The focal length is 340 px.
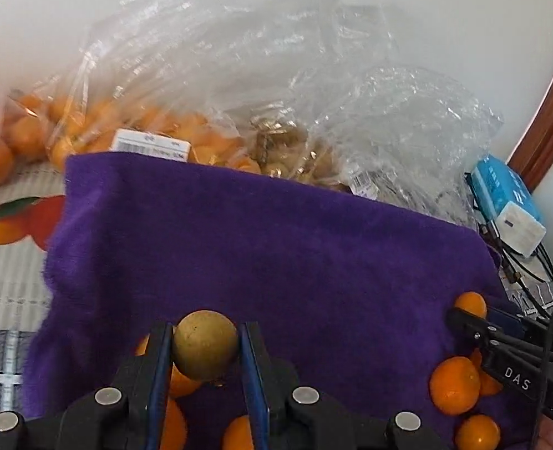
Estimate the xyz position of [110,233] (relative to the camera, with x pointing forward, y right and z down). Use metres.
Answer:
(0.168, -0.089, 0.004)

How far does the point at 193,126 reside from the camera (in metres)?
0.24

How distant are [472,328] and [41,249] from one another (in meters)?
0.30

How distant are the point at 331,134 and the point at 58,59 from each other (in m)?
0.25

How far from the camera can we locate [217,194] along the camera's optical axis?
0.726ft

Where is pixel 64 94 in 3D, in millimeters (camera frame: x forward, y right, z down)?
(208, -154, -103)

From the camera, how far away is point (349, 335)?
209 millimetres

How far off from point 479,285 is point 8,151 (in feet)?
1.35

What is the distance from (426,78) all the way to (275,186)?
20.2 centimetres

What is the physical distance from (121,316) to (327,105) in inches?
9.49

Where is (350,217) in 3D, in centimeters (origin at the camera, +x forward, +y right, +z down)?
(25.7, 5.7, -0.6)

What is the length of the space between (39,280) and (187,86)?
0.18 m

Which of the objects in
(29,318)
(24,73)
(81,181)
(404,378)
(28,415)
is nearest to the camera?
(28,415)

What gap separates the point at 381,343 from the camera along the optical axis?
8.38 inches

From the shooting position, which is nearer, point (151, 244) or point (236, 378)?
point (236, 378)

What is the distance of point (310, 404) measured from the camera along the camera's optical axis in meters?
0.07

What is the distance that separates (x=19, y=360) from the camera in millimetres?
123

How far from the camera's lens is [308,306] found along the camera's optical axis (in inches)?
8.37

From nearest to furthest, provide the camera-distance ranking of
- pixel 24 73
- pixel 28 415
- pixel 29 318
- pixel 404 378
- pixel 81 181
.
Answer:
pixel 28 415 < pixel 29 318 < pixel 81 181 < pixel 404 378 < pixel 24 73

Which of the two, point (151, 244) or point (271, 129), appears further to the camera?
point (271, 129)

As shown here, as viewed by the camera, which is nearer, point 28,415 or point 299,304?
point 28,415

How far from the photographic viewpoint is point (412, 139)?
34.1cm

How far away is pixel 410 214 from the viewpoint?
0.27 m
